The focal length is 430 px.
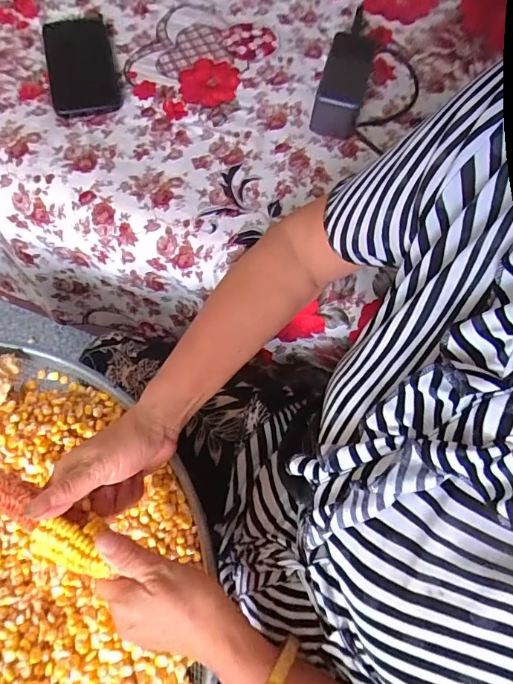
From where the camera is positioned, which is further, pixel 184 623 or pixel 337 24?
pixel 337 24

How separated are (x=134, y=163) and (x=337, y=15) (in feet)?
1.250

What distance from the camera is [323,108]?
50.0 cm

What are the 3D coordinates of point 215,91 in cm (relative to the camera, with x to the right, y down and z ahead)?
(-5.0, -30.7, 52.8)

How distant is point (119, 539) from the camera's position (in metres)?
0.309

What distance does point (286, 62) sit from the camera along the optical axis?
22.03 inches

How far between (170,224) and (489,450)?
36.6cm

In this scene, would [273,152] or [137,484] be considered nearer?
[137,484]

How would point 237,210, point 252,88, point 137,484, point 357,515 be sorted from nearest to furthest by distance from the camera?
1. point 357,515
2. point 137,484
3. point 237,210
4. point 252,88

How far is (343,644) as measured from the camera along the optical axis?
0.284 meters

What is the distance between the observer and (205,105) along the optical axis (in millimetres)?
519

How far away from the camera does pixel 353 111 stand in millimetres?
487

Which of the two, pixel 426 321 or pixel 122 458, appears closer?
pixel 426 321

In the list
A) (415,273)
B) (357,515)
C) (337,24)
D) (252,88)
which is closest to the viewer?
(357,515)

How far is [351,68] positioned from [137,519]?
54.8 cm

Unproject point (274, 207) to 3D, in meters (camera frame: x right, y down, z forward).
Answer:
(0.020, -0.147, 0.470)

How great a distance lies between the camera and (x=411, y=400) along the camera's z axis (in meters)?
0.248

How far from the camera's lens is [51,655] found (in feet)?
1.183

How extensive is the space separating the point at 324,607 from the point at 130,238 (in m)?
0.382

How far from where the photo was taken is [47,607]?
378 millimetres

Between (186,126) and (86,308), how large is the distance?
293 millimetres

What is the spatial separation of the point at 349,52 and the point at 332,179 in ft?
0.572

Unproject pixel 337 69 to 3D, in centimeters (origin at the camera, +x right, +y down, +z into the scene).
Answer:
(9.4, -31.6, 50.1)
